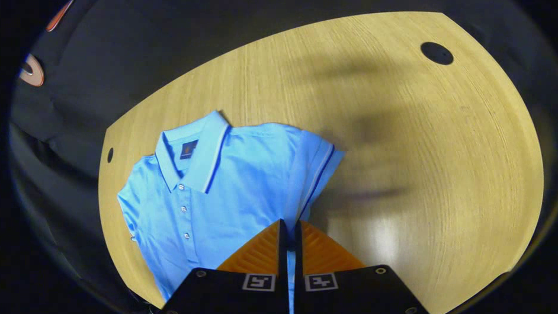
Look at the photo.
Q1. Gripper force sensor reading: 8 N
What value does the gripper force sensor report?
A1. The gripper force sensor reports 8 N.

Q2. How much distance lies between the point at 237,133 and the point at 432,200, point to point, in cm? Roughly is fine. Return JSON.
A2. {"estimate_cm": 24}

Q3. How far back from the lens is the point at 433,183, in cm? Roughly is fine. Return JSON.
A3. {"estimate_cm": 15}

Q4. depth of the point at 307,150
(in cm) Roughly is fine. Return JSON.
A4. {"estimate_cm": 18}

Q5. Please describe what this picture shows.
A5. A gripper with orange and black fingers is positioned over a light blue short-sleeved polo shirt lying on a wooden table, with dark fabric surrounding the table.

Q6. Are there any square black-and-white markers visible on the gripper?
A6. Yes, there are.

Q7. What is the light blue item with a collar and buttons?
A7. It is a short-sleeved polo shirt.

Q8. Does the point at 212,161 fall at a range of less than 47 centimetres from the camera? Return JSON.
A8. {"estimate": true}

